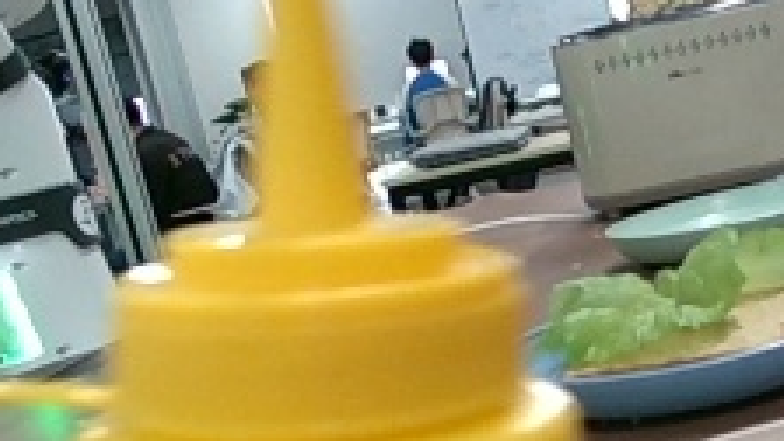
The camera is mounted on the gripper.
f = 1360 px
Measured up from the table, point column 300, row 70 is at 16.5 cm.
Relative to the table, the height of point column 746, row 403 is 0.0 cm.
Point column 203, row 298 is 14.9 cm above the table.
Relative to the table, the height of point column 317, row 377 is 14.2 cm.
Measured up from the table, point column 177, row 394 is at 14.3 cm.
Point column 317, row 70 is 16.4 cm above the table.
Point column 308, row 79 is 16.4 cm above the table.
